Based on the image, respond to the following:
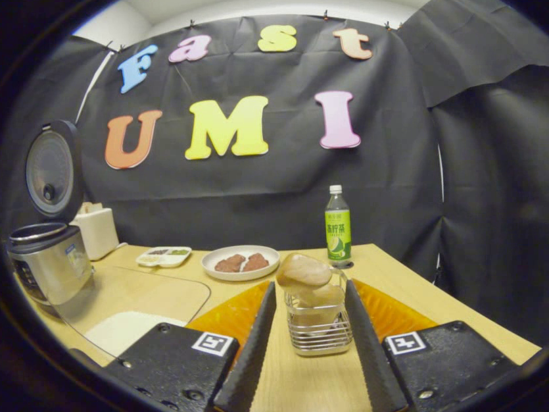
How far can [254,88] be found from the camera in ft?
2.62

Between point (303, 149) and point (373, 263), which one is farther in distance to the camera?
point (303, 149)

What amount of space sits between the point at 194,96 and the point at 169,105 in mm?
133

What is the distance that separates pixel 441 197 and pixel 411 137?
1.072 feet

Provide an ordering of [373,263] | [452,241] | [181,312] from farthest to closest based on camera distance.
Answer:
1. [452,241]
2. [373,263]
3. [181,312]

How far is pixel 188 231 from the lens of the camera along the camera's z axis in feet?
2.73

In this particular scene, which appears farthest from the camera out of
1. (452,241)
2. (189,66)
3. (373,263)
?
(189,66)

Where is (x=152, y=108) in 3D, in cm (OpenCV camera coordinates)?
(-60.8, -50.8, 78.4)

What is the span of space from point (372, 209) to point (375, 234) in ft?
0.38

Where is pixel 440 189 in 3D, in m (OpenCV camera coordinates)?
(0.714, -0.077, 0.703)

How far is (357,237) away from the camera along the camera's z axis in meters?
0.78

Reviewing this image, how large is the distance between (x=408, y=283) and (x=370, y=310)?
0.35m

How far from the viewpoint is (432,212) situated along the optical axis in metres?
0.72

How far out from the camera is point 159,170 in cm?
80.4

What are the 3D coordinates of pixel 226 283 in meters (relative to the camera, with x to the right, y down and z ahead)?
(-0.113, 0.195, 0.437)

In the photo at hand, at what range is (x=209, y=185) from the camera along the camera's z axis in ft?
2.69

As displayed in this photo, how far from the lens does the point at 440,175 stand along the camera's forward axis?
69.7 cm

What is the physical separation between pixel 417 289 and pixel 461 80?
0.88m

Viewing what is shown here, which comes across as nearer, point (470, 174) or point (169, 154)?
point (470, 174)

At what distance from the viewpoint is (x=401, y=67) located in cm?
68.7

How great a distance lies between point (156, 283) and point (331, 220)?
1.517 feet

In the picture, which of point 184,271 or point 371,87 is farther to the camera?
point 371,87

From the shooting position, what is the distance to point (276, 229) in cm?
81.2
